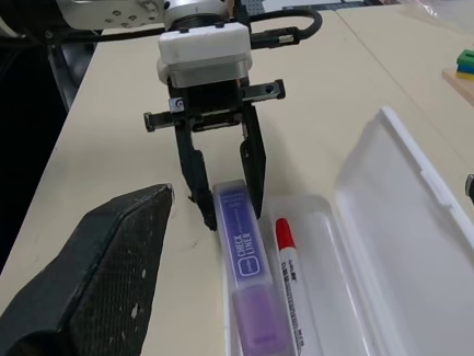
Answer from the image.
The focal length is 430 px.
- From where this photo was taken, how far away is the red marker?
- 0.291 m
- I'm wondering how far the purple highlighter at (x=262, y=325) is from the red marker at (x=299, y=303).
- 0.038 m
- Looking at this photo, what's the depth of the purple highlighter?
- 0.262 m
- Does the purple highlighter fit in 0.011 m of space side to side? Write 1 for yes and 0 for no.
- 0
